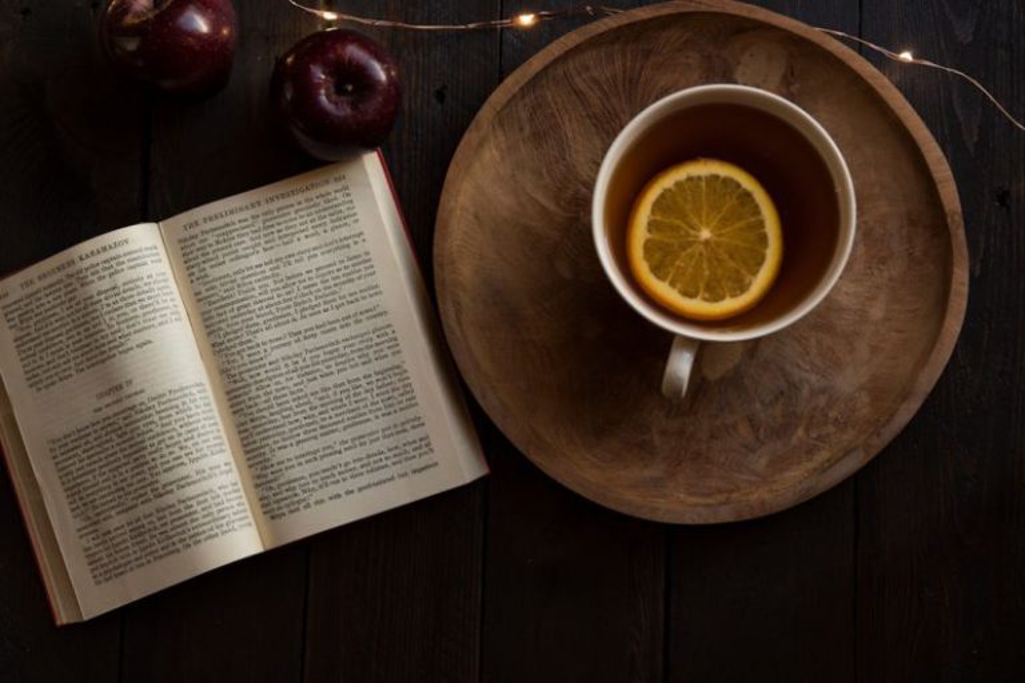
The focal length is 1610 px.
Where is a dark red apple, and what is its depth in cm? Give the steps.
Pixel: (336, 94)
Endpoints: (279, 59), (391, 126)
Apparent span = √((391 - 279)² + (126 - 59)²) = 131 px
Real span ≈ 6.5 cm
Depth = focal length × real span / apparent span = 1610 × 6.5 / 131 = 79.9 cm
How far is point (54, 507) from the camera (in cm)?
83.6
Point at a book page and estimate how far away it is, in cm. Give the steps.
Pixel: (322, 350)
Endpoints: (260, 190), (383, 507)
Apparent span = √((383 - 260)² + (507 - 190)²) = 340 px
Real span ≈ 17.5 cm
Depth = focal length × real span / apparent span = 1610 × 17.5 / 340 = 82.9 cm
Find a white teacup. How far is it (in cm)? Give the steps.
Pixel: (781, 175)
Endpoints: (717, 84), (749, 338)
Apparent span = √((749 - 717)² + (338 - 84)²) = 256 px
Real span ≈ 11.9 cm
Depth = focal length × real span / apparent span = 1610 × 11.9 / 256 = 74.8 cm
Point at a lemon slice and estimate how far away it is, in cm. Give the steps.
Pixel: (705, 240)
Endpoints: (684, 163), (726, 316)
Apparent span = √((726 - 684)² + (316 - 163)²) = 159 px
Real span ≈ 7.6 cm
Depth = focal length × real span / apparent span = 1610 × 7.6 / 159 = 77.0 cm
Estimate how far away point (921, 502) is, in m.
0.838
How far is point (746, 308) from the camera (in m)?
0.764
